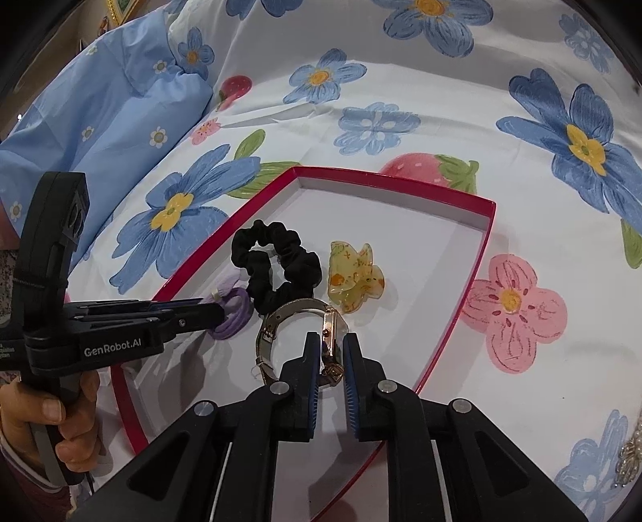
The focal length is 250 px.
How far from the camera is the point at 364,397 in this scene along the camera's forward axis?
0.075 meters

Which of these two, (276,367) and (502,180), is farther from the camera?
(502,180)

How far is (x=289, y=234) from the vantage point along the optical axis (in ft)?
0.632

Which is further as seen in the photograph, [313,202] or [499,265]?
[313,202]

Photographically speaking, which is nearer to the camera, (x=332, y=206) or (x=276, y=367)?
(x=276, y=367)

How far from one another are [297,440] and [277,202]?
0.231 m

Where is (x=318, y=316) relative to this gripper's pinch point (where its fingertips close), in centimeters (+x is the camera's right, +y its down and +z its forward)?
(-0.6, -1.0, 3.0)

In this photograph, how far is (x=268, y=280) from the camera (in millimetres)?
177

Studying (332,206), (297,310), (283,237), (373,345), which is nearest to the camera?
(373,345)

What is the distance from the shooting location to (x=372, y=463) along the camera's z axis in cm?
9.6

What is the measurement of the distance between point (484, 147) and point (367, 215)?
156 millimetres

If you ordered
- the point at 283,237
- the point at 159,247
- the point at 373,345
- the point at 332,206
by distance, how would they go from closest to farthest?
the point at 373,345
the point at 283,237
the point at 332,206
the point at 159,247

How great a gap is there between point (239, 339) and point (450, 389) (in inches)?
5.56

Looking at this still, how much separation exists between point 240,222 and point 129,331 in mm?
167

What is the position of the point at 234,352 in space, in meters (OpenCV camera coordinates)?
(-0.065, 0.055, 0.161)

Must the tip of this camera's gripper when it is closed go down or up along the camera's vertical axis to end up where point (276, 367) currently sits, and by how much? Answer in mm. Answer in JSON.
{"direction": "down", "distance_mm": 21}

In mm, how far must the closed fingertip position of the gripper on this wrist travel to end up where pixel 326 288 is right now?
48

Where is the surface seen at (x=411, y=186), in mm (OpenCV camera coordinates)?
(69, -71, 183)

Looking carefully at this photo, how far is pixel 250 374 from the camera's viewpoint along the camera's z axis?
147 millimetres

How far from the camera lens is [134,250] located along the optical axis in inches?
11.14

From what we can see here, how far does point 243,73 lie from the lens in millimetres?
379

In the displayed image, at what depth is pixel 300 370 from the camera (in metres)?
0.091

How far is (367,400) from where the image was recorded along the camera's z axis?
2.92 inches

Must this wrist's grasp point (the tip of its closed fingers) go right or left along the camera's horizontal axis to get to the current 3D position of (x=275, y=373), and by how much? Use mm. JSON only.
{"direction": "left", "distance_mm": 32}

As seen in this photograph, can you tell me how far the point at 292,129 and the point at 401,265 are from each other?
27.9 centimetres

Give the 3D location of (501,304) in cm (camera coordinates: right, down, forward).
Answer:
(11.1, 1.8, 12.7)

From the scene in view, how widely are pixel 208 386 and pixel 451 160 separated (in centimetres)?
28.1
